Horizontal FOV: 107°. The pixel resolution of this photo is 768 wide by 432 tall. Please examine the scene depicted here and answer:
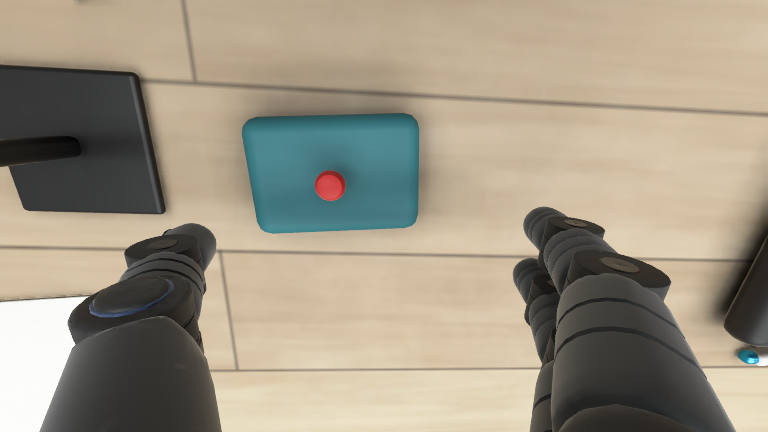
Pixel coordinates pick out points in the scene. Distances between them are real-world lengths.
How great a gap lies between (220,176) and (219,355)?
191mm

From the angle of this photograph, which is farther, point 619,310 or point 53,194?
point 53,194

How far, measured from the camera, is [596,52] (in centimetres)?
22.6

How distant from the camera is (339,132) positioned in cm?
20.2

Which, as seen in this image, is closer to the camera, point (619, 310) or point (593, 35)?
point (619, 310)

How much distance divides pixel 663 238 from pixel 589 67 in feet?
0.61

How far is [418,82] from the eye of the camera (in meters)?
0.23

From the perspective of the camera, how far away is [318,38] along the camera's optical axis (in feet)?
0.70

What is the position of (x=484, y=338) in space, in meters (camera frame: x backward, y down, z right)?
(-0.311, 0.132, 0.109)

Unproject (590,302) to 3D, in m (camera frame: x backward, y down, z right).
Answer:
(-0.070, 0.021, 0.051)

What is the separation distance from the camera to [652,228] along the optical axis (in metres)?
0.28

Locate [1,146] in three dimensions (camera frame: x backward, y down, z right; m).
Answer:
(-0.171, -0.041, -0.228)

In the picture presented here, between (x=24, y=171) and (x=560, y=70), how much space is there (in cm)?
42.9

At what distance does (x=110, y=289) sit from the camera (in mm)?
79

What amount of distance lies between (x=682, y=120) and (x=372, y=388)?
1.294ft

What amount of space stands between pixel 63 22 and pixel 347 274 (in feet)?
0.92

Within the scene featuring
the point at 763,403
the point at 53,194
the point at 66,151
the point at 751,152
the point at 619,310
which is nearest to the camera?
the point at 619,310

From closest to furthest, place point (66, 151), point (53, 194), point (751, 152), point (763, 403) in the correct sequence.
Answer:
point (66, 151), point (53, 194), point (751, 152), point (763, 403)

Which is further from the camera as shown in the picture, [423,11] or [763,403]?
[763,403]

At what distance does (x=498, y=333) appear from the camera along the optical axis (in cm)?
31.0

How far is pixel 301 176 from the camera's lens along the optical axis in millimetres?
210

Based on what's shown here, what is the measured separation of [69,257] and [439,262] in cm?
33.6

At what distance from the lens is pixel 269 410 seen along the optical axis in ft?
1.07
